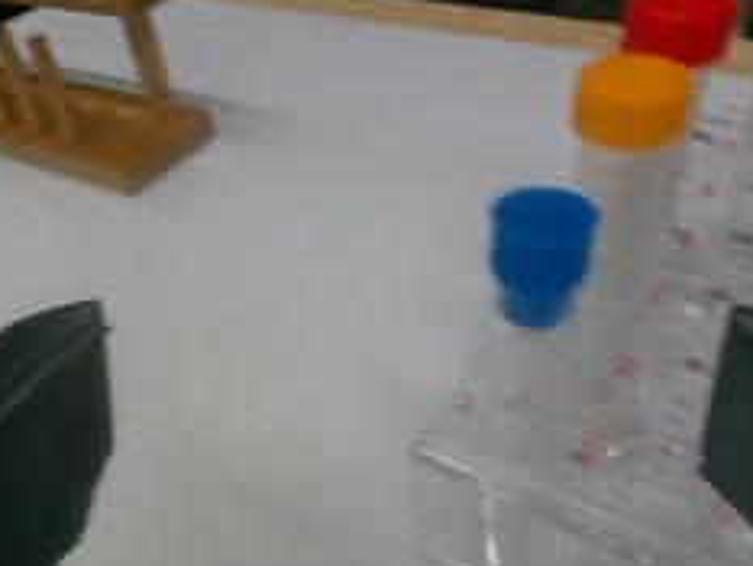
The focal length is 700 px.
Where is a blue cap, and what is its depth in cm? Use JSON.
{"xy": [544, 215], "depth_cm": 10.8}
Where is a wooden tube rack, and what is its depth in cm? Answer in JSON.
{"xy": [101, 134], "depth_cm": 37.1}
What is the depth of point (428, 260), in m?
0.29
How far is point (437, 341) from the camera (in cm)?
25.3
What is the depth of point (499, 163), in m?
0.34
